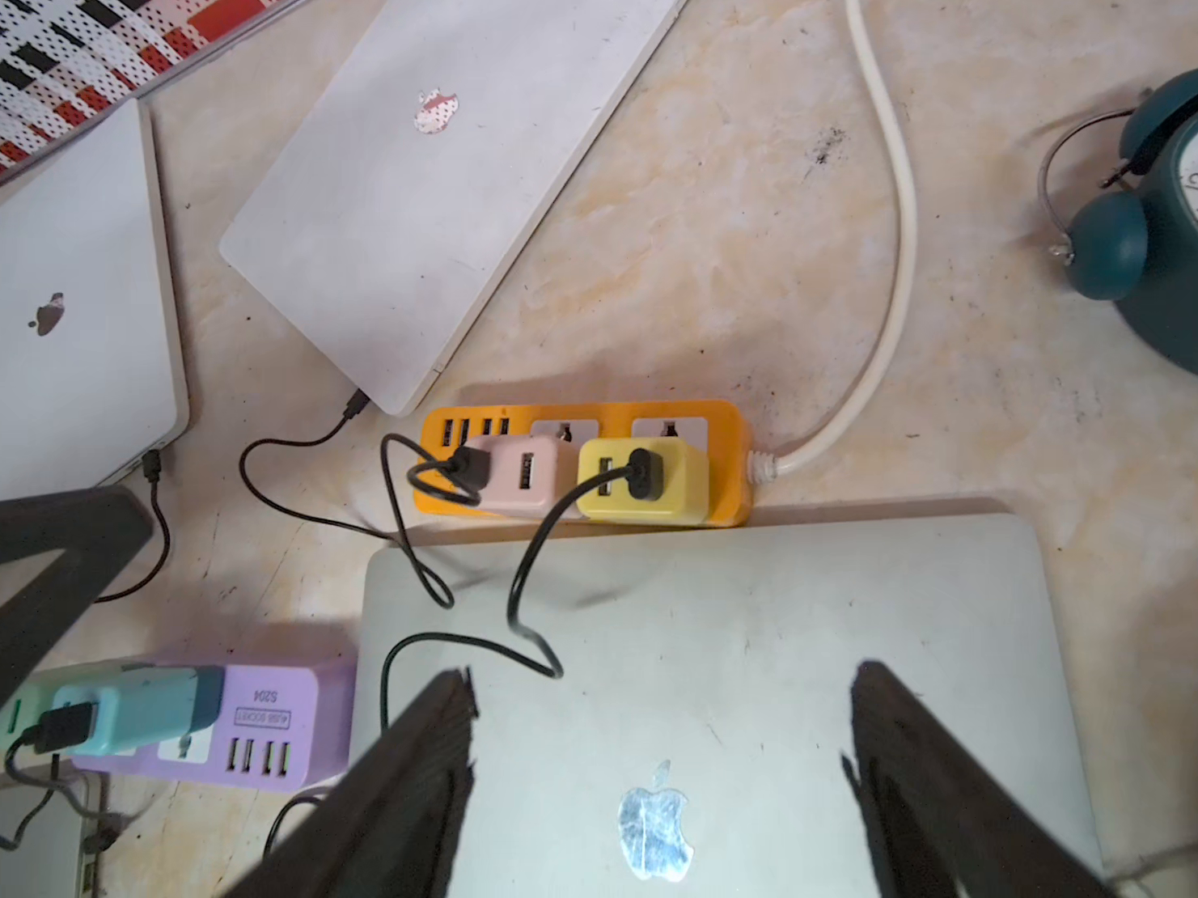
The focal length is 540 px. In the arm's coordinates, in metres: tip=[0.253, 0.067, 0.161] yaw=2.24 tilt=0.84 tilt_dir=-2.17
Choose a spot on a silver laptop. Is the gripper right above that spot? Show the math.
Silver laptop: at (713, 599)
Going straight down, the gripper lands at: (758, 653)
Gap right in the image ≈ -0.018 m
Gap up in the image ≈ 0.019 m
Image right, in the arm's axes = (cos(yaw), sin(yaw)) = (cos(2.24), sin(2.24)) = (-0.620, 0.784)
Image up, in the arm's axes = (-sin(yaw), cos(yaw)) = (-0.784, -0.620)
Move = gap right × image right + gap up × image up = -0.018 × (-0.620, 0.784) + 0.019 × (-0.784, -0.620) = (-0.004, -0.026) m
Goal = tip + move = (0.253, 0.067) + (-0.004, -0.026) = (0.249, 0.041) m
Length of the move = √((-0.004)² + (-0.026)²) = 0.026 m
Lined up (within 0.02 m)? 0.026 ≥ 0.02, so no
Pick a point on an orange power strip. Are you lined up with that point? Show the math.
Orange power strip: at (730, 447)
Going straight down, the gripper lands at: (758, 653)
Gap right in the image ≈ -0.005 m
Gap up in the image ≈ 0.074 m
Image right, in the arm's axes = (cos(yaw), sin(yaw)) = (cos(2.24), sin(2.24)) = (-0.620, 0.784)
Image up, in the arm's axes = (-sin(yaw), cos(yaw)) = (-0.784, -0.620)
Move = gap right × image right + gap up × image up = -0.005 × (-0.620, 0.784) + 0.074 × (-0.784, -0.620) = (-0.055, -0.050) m
Goal = tip + move = (0.253, 0.067) + (-0.055, -0.050) = (0.198, 0.017) m
Length of the move = √((-0.055)² + (-0.050)²) = 0.074 m
Lined up (within 0.02 m)? 0.074 ≥ 0.02, so no
